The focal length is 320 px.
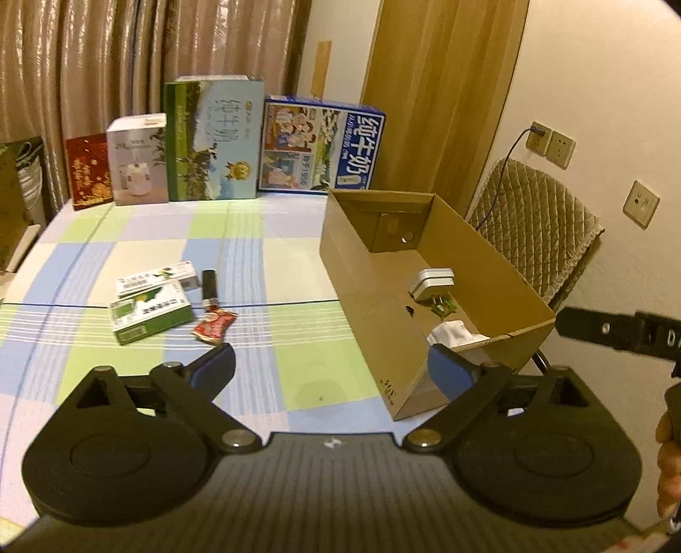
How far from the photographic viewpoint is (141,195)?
603 millimetres

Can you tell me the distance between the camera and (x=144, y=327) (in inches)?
14.22

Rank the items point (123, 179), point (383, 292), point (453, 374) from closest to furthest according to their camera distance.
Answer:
point (453, 374), point (383, 292), point (123, 179)

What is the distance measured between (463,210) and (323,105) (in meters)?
0.673

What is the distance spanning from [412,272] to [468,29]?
0.729 m

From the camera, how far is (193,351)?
37.1cm

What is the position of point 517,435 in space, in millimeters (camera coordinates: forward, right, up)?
(54, 40, -36)

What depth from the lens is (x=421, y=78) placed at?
2.392 ft

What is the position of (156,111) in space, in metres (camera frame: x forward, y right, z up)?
(1.206, -0.830, 0.750)

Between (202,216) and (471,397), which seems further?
(202,216)

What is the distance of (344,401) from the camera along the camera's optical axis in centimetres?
35.6

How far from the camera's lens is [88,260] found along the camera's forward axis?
1.481 feet

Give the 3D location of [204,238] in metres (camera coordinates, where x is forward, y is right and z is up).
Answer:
(0.562, -0.240, 0.061)

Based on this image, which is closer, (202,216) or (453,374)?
(453,374)

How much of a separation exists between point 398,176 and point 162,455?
947 mm

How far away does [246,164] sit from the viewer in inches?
25.45

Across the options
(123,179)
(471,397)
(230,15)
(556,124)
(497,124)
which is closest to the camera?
(471,397)

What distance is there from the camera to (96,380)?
0.072 metres

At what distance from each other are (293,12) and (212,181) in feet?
3.613

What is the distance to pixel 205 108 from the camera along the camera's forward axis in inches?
21.08

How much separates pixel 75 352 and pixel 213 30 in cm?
141.6

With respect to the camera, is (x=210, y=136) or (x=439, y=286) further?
(x=210, y=136)

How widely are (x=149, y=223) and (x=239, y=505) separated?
2.120 feet
